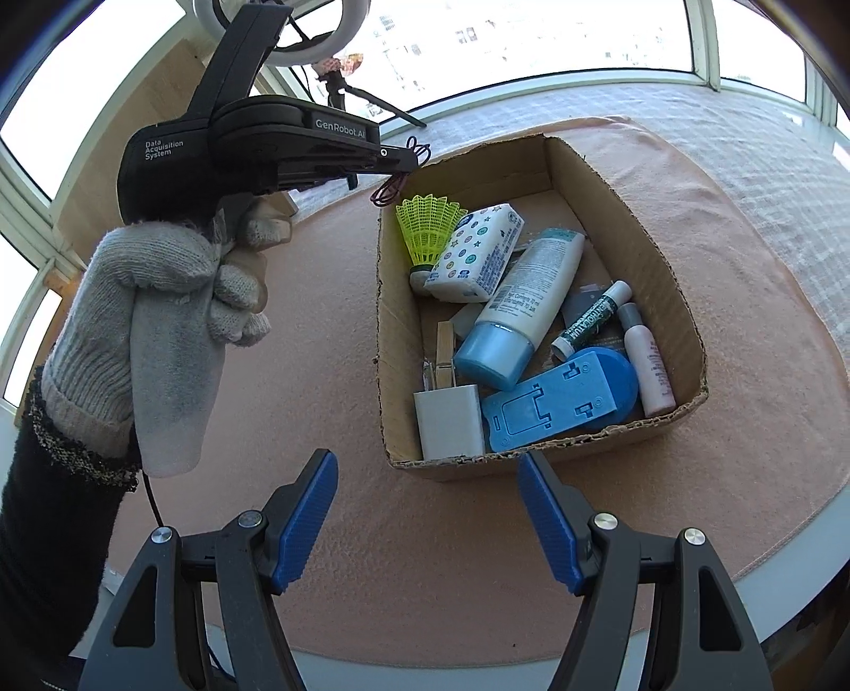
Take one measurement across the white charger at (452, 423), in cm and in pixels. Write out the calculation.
Physical size ≈ 3.6 cm
Endpoints: (418, 428), (481, 419)
Apparent size = √((481 − 418)² + (428 − 419)²) = 64 px
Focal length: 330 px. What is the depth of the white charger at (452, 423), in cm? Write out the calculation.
Distance = focal length × physical size ÷ apparent size = 330 × 3.6 ÷ 64 = 18.6 cm
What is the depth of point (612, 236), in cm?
19.6
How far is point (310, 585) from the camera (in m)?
0.200
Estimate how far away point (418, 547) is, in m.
0.190
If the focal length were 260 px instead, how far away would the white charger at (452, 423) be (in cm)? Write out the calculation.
Distance = focal length × physical size ÷ apparent size = 260 × 3.6 ÷ 64 = 14.6 cm
